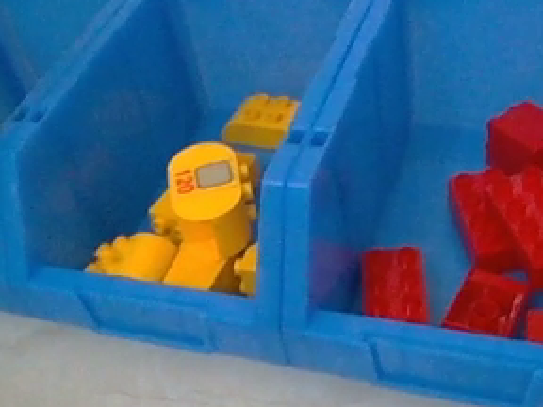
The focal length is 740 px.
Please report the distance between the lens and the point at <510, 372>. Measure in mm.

~303 mm

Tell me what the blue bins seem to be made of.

Plastic

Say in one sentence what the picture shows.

Blue open-fronted bins sit on a pale surface, with yellow toy bricks in one and red toy bricks in the one to its right.

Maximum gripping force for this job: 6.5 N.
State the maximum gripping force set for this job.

6.5 N

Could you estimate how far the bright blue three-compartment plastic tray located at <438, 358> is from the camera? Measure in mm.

~314 mm

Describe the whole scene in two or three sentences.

Side-by-side blue bins stand on a light-coloured surface. One holds yellow building bricks, including a rounded piece marked with a red 120 and a grey rectangle, and the bin to its right holds red bricks. Part of another blue bin shows at the left edge.

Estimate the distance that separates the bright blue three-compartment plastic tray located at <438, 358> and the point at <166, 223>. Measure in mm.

~187 mm

